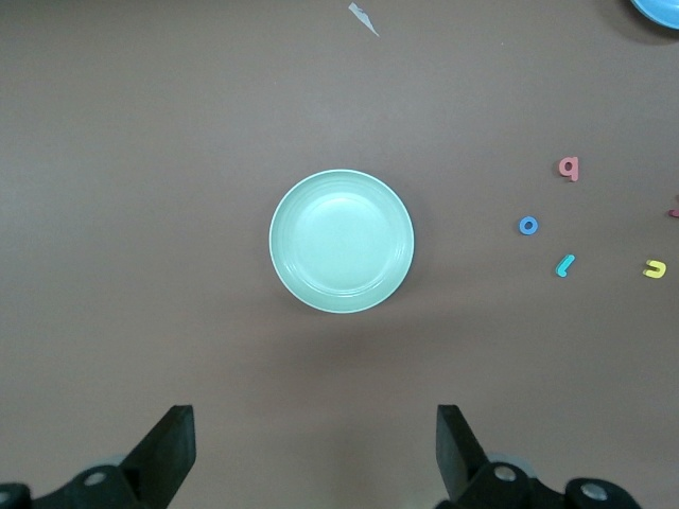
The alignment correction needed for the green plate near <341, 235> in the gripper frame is 0.007 m to the right and 0.058 m up.
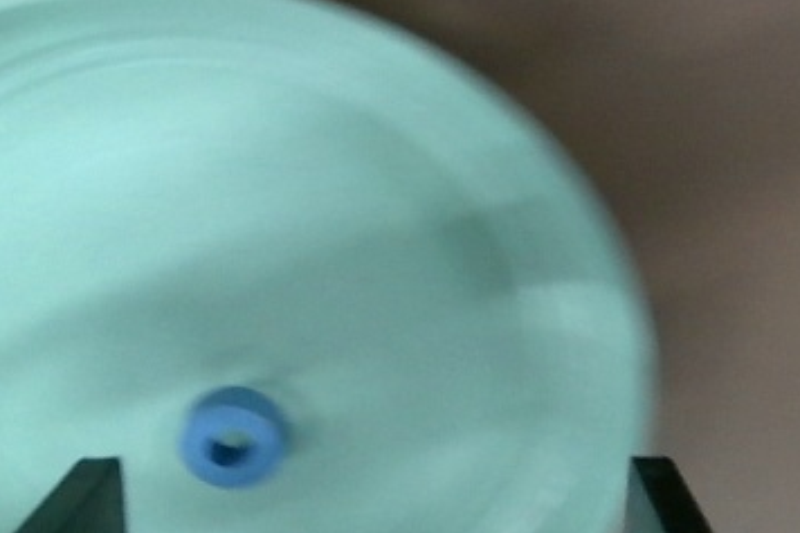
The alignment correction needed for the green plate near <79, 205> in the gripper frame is 0.066 m to the left and 0.048 m up.
